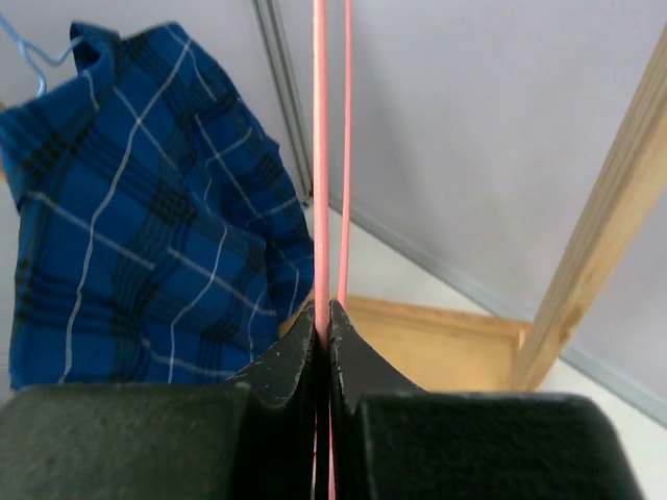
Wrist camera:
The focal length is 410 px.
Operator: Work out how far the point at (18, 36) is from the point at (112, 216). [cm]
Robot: 29.7 cm
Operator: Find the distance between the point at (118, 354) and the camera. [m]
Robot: 0.328 m
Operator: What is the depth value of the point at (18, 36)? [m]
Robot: 0.454 m
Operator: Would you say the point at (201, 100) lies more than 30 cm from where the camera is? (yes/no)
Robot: yes
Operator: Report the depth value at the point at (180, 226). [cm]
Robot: 40.1 cm
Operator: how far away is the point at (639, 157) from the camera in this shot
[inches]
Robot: 8.2 in
